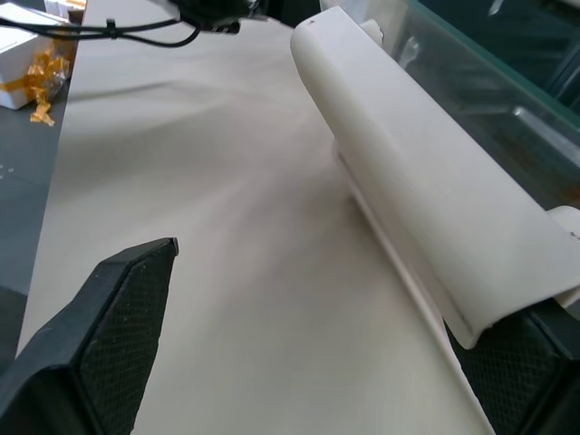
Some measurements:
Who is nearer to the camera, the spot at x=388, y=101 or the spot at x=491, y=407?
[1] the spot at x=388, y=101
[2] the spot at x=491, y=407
[2]
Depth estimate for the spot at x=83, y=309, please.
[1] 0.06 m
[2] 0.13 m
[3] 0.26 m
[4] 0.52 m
[1]
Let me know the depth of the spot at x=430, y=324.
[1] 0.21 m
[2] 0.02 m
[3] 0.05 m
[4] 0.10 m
[1]
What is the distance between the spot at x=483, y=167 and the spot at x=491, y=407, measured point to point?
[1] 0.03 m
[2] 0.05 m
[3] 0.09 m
[2]
